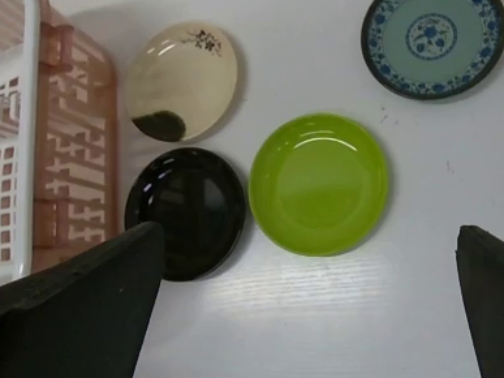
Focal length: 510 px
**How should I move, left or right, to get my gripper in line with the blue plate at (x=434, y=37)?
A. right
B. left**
A. right

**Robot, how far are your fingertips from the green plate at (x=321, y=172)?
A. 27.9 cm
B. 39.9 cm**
B. 39.9 cm

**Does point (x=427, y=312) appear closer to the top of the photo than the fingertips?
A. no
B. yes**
A. no

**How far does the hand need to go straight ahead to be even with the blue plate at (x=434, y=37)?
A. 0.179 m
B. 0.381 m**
B. 0.381 m

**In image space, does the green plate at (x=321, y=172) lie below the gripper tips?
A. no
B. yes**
A. no

